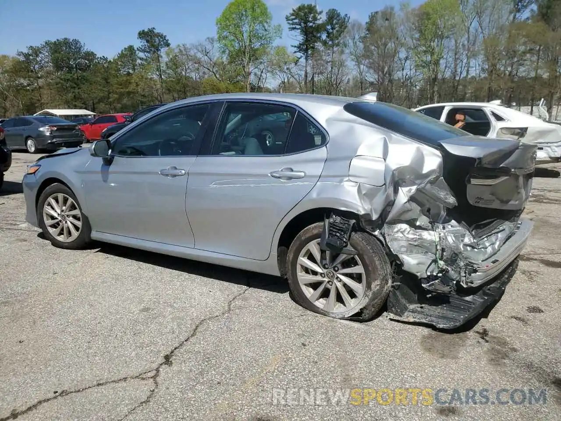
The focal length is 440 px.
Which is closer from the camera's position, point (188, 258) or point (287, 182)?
point (287, 182)

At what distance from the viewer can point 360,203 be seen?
10.1 feet

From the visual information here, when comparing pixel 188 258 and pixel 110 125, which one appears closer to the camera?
pixel 188 258

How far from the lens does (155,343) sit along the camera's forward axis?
3105mm

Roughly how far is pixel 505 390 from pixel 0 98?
78.5 meters

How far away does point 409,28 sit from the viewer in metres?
46.8

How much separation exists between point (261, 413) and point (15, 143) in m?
19.9

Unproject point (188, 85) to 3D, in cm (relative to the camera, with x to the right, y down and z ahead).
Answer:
(-1117, -1517, 5403)

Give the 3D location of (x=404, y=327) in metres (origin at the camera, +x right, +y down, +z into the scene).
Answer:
(0.92, 0.87, 3.30)

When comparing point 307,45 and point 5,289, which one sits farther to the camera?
point 307,45

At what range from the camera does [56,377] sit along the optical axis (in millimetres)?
2715

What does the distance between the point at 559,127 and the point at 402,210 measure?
8.45 metres

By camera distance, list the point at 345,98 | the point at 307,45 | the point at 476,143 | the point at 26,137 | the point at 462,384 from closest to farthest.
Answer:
the point at 462,384 < the point at 476,143 < the point at 345,98 < the point at 26,137 < the point at 307,45

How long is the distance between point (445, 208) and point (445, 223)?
4.3 inches

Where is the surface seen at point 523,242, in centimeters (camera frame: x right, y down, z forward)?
(195, 26, 356)

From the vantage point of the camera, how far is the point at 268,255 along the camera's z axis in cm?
358

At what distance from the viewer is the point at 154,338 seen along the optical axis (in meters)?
3.18

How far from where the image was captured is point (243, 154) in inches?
146

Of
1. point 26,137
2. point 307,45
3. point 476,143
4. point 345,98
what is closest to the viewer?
point 476,143

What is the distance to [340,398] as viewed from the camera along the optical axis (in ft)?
8.20

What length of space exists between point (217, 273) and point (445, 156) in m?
2.43

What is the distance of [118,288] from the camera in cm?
405

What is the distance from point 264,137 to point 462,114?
7646 mm
